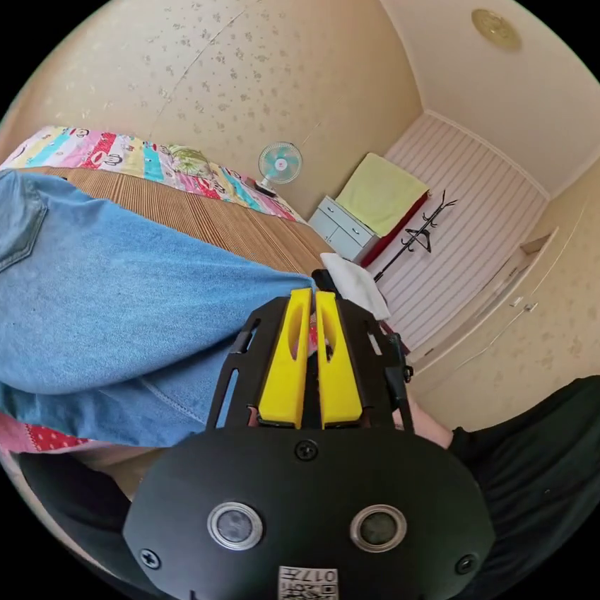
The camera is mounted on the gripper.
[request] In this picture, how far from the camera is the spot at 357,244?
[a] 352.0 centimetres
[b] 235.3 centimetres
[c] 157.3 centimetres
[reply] [a]
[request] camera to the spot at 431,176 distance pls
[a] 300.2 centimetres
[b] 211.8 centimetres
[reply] [a]
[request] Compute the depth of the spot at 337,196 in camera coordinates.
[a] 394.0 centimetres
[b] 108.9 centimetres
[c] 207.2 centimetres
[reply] [a]
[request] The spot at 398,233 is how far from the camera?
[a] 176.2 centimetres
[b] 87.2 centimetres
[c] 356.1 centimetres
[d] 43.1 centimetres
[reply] [c]
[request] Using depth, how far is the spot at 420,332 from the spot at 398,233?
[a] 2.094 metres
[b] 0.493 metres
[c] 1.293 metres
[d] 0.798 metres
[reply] [a]
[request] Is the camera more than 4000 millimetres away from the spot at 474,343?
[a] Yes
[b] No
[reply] [b]
